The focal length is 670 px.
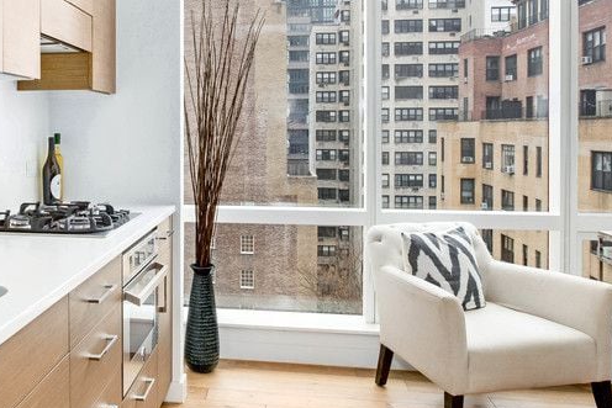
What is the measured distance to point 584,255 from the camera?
3890 millimetres

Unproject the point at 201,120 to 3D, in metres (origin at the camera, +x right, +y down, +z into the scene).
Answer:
(-0.55, -0.44, 3.50)

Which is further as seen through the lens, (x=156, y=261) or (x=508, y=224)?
(x=508, y=224)

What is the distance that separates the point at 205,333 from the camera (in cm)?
353

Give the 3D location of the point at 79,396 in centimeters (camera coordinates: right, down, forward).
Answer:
(-57, 48, 166)

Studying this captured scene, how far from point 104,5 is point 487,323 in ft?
7.04

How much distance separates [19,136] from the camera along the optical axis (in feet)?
8.87

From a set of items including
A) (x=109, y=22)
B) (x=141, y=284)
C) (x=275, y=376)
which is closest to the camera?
(x=141, y=284)

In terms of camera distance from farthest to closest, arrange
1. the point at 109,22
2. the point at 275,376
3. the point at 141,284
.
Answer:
the point at 275,376, the point at 109,22, the point at 141,284

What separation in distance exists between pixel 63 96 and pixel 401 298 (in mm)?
1805

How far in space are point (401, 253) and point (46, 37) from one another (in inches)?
75.0

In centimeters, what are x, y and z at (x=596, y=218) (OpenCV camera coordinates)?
(140, 5, 385)

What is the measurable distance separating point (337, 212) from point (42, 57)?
1807 millimetres

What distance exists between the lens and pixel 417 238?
3.36 m

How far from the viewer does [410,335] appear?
3.13 m

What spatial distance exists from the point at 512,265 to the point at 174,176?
1.64m

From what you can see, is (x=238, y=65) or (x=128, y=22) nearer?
(x=128, y=22)

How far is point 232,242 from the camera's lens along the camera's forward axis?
12.5ft

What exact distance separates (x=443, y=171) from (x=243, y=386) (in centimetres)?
154

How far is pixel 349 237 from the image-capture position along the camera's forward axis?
3869mm

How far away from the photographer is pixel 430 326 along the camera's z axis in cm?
295

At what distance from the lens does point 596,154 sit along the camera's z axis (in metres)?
3.86
